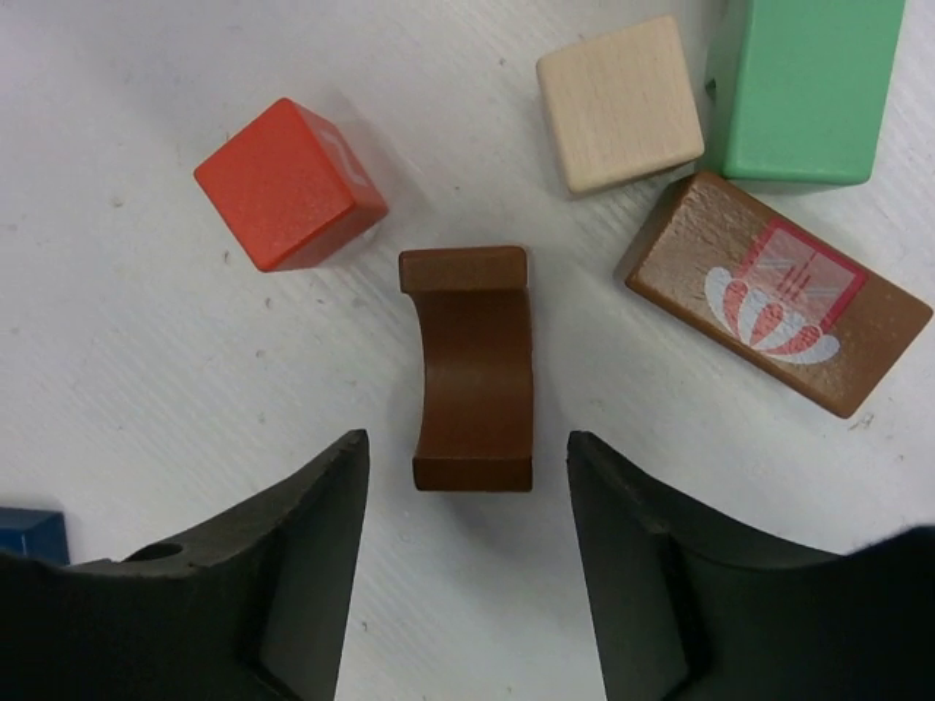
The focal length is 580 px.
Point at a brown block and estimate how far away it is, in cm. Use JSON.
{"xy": [722, 262], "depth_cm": 12.2}
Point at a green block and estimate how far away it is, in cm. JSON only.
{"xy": [799, 69], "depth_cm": 11.3}
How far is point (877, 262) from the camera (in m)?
0.14
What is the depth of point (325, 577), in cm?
10.2
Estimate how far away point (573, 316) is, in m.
0.16
